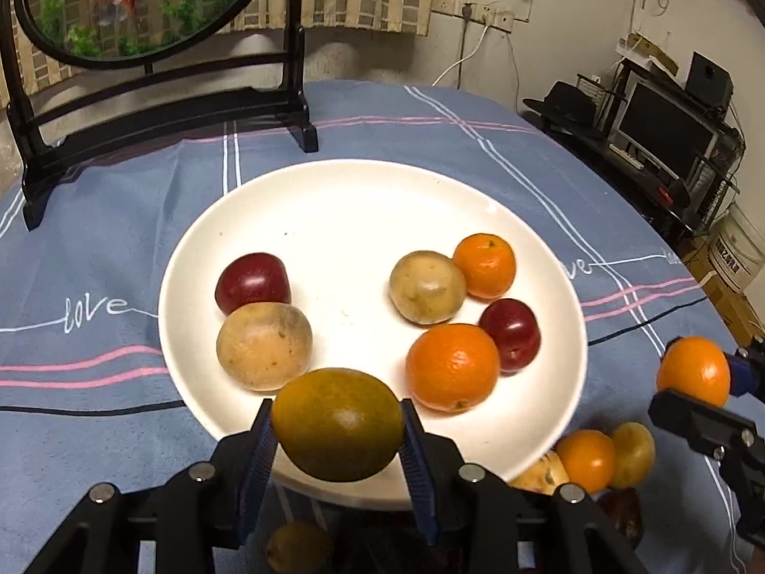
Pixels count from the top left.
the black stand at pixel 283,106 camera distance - 0.37 meters.
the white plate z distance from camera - 0.26 meters.
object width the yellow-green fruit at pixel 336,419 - 0.04 meters.
